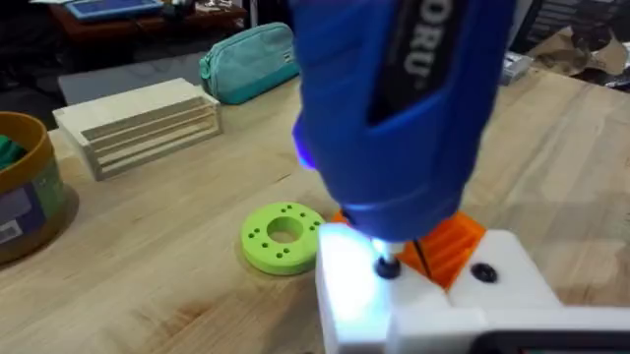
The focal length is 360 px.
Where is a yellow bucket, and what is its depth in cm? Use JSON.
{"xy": [21, 187], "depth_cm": 30.9}
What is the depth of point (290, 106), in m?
0.629
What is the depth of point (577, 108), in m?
0.684
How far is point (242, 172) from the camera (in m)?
0.472
